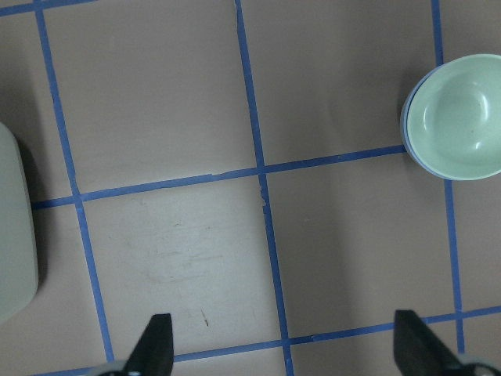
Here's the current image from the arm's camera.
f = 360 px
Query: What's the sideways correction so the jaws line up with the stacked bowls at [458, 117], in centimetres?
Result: Right by 23.9 cm.
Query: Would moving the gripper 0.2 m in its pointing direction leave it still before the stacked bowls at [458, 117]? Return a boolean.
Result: True
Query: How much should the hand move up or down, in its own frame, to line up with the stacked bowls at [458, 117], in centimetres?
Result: Up by 11.2 cm.
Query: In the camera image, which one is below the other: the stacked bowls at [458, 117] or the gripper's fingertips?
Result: The gripper's fingertips.
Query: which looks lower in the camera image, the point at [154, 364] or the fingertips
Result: The point at [154, 364].
